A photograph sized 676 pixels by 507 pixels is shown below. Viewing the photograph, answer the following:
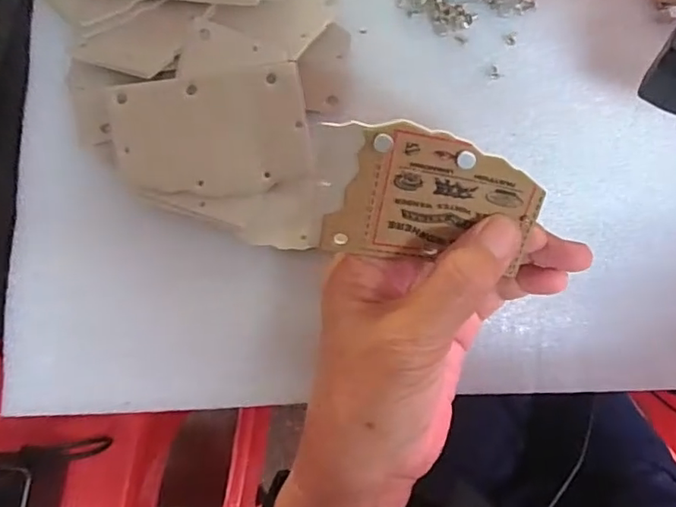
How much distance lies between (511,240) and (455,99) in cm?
9.7

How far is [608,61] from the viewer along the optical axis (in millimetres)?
263

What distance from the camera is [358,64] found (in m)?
0.27

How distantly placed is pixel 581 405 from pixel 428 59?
0.29 m

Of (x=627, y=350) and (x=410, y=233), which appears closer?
(x=410, y=233)

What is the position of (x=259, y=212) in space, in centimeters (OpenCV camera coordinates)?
(-3.4, -2.0, 26.6)

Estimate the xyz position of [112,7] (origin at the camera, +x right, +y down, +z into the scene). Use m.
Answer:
(-0.101, -0.114, 0.273)

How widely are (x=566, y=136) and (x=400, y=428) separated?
0.16 meters

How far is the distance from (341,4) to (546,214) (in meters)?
0.15

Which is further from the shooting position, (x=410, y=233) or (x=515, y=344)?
(x=515, y=344)

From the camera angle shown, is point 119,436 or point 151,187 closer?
point 151,187

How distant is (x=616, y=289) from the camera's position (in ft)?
0.84

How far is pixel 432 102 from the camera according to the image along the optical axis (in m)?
0.27

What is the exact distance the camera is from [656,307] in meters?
0.25

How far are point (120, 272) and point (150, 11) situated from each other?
12.1 centimetres

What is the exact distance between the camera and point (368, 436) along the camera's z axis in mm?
201

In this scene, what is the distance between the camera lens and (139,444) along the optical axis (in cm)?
58.0

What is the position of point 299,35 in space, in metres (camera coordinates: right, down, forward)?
(-0.017, -0.104, 0.266)

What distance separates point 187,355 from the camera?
0.27 m

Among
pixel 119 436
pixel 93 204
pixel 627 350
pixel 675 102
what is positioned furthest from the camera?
pixel 119 436

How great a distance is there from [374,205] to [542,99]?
122 millimetres

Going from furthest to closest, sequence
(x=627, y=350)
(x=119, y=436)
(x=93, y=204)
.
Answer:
1. (x=119, y=436)
2. (x=93, y=204)
3. (x=627, y=350)

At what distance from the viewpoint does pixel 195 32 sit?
26.3 centimetres
